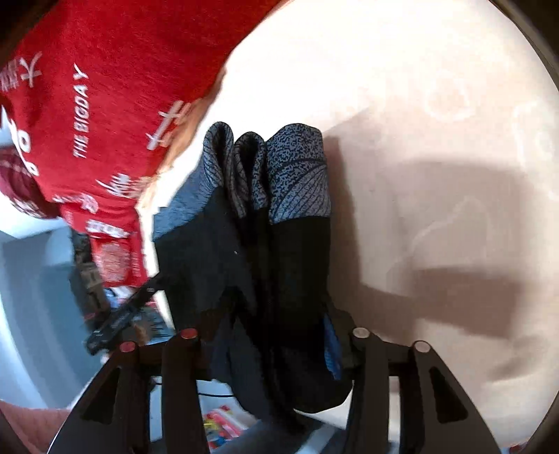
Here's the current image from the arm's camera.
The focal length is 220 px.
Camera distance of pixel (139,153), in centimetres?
Roughly 37.6 centimetres.
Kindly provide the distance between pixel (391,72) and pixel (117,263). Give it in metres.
1.778 metres or so.
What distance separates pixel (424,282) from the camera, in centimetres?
About 11.5 centimetres from the camera.
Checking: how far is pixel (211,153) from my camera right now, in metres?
It's roughly 0.099 metres from the lens.
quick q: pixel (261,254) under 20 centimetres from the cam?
yes
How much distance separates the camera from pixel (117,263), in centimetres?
It's about 130.2 centimetres away.
